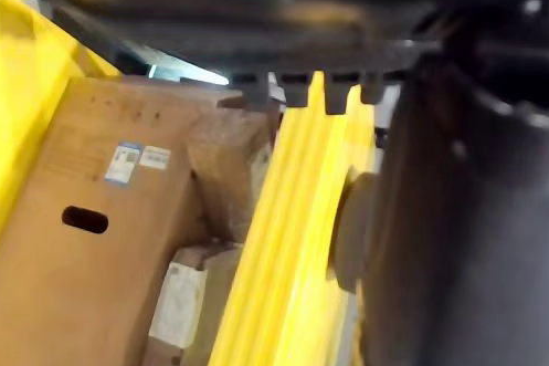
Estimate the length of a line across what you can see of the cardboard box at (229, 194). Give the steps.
Real size ~ 20.1 cm
Edge pixels: (229, 110), (229, 240)
Size in the image = 240 - 110 = 130 px
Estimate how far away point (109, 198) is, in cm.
47.8
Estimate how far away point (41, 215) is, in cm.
51.2
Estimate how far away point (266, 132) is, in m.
0.461
